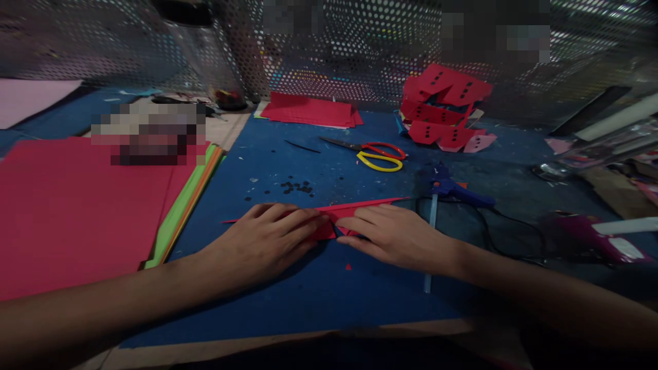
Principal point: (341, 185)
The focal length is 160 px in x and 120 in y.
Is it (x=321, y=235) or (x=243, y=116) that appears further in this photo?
(x=243, y=116)

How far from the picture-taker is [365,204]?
0.269 m

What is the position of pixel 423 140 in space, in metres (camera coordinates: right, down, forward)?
(0.186, -0.135, 0.366)

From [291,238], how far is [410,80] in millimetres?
467

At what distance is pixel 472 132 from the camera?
352 millimetres

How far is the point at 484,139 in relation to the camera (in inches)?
15.35

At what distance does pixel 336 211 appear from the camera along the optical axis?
257 mm

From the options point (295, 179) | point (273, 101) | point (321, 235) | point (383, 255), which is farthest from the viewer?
point (273, 101)

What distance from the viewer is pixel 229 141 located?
33.0 cm

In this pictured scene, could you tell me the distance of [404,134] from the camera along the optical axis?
1.380ft

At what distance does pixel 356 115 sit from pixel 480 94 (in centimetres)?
26.7

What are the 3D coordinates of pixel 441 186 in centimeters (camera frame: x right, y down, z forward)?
(18.4, 0.3, 29.6)

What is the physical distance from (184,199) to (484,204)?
1.557 feet

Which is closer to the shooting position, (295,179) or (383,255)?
(383,255)

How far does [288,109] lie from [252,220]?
38.7 centimetres

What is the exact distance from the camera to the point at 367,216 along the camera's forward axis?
203 mm

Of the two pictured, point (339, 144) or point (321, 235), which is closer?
point (321, 235)

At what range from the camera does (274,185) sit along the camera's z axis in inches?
10.68

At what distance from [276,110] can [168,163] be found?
277 millimetres

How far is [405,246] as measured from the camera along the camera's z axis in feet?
0.569

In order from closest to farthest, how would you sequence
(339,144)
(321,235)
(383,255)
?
(383,255) < (321,235) < (339,144)

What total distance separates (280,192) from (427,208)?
0.830ft

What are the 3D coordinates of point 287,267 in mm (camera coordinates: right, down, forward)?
(-62, 126, 188)
